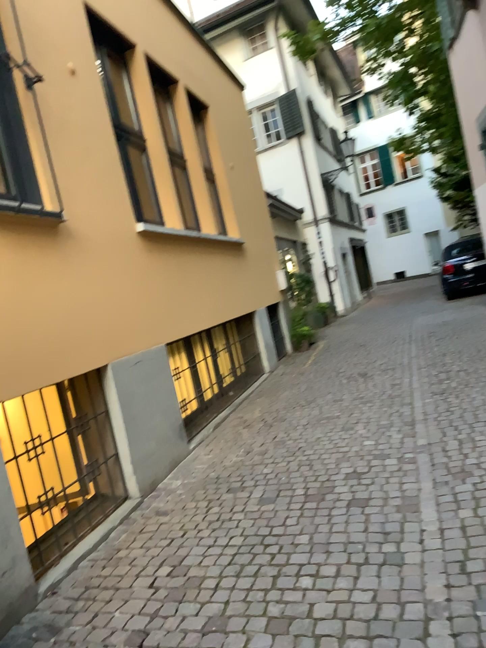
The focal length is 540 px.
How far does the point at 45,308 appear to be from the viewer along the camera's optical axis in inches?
132

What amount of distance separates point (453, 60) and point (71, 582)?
3.09 metres

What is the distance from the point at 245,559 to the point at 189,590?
0.33 metres

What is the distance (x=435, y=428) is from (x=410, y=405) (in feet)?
2.40

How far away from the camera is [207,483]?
13.2ft

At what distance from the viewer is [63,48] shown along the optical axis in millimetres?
4254

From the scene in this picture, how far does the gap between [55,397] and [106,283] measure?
96 centimetres

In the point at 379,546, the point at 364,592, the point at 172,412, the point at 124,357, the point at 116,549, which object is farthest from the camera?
the point at 172,412

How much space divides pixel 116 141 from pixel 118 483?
115 inches

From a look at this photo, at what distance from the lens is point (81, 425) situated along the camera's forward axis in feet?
12.5

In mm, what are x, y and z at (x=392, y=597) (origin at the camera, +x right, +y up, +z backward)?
(628, -1170, -2260)

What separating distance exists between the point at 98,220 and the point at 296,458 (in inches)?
94.8

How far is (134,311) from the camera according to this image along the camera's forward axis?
4512mm

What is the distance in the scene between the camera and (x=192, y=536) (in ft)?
10.4

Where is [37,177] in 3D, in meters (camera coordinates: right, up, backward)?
(-1.36, 0.93, -3.60)

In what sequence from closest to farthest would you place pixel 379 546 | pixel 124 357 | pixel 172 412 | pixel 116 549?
pixel 379 546
pixel 116 549
pixel 124 357
pixel 172 412

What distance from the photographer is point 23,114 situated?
11.7ft

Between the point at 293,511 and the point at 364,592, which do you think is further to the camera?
the point at 293,511

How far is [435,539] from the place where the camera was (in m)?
2.63

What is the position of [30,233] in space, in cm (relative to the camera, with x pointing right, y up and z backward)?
(-132, 52, -338)

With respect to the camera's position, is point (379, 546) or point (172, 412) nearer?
point (379, 546)

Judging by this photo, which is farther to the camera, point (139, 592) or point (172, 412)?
point (172, 412)

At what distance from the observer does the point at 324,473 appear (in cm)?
376
